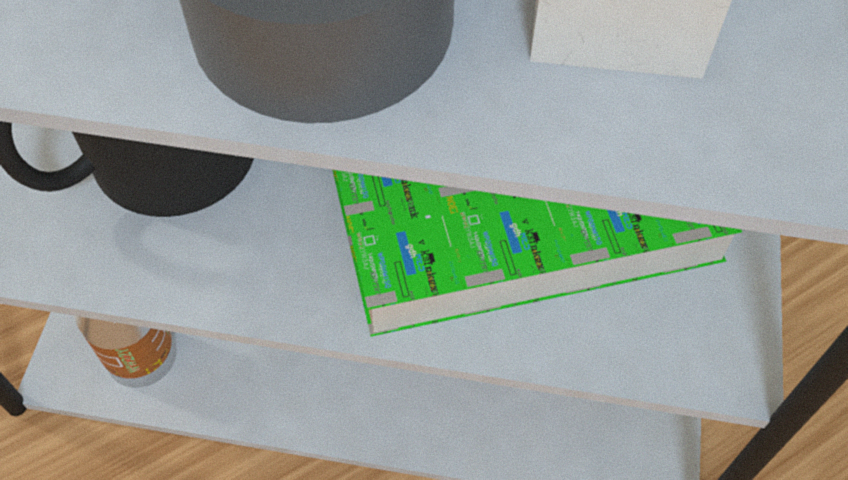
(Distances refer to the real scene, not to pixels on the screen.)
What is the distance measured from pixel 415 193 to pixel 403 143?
0.483 ft

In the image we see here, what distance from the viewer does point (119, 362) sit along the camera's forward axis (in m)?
0.591

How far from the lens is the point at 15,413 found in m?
0.620

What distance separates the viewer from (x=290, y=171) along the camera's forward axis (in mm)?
519

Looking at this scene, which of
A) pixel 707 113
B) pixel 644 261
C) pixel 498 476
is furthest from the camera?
pixel 498 476

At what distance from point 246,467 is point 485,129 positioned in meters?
0.353

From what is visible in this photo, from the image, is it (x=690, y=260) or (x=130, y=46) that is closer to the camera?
(x=130, y=46)

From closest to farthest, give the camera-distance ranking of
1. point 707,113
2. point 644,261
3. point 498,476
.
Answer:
point 707,113
point 644,261
point 498,476

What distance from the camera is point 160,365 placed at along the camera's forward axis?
617 millimetres

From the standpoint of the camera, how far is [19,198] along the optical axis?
0.509 metres

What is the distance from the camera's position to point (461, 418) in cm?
61.5

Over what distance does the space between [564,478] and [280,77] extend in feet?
1.208

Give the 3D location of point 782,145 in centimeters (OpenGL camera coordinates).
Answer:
(12.2, 3.2, -33.0)

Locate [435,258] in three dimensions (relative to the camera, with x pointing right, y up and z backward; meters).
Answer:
(0.005, -0.009, -0.458)

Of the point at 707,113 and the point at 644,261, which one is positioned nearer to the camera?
the point at 707,113

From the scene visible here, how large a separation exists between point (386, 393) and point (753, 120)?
1.144 ft

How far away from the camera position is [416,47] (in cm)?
32.3

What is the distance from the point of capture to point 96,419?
620 mm

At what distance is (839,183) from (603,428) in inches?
12.68

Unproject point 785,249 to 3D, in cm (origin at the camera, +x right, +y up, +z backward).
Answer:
(25.7, -0.7, -69.1)

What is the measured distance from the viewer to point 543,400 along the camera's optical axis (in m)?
0.622

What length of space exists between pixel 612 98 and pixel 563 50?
0.024 meters

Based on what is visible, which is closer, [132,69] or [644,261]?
[132,69]
